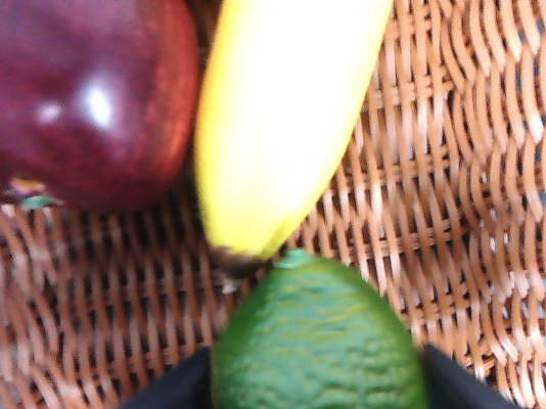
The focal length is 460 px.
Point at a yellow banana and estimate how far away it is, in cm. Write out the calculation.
Position in the image: (281, 114)
Opposite edges: (199, 104), (350, 140)
Apparent size = sqrt((350 - 199)^2 + (140 - 104)^2) = 155 px
Actual size: about 3.7 cm
Distance from the camera = focal length * actual size / apparent size = 460 * 3.7 / 155 = 11.0 cm
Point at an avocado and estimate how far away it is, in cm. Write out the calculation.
Position in the image: (321, 379)
Opposite edges: (212, 369), (420, 369)
Apparent size = 420 - 212 = 208 px
Actual size: about 4.4 cm
Distance from the camera = focal length * actual size / apparent size = 460 * 4.4 / 208 = 9.7 cm
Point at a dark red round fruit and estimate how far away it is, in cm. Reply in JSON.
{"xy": [87, 97], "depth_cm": 9.1}
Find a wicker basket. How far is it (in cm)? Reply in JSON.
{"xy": [495, 205], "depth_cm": 14.0}
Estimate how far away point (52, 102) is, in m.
0.089
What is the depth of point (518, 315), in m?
0.141
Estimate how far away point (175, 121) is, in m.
0.104
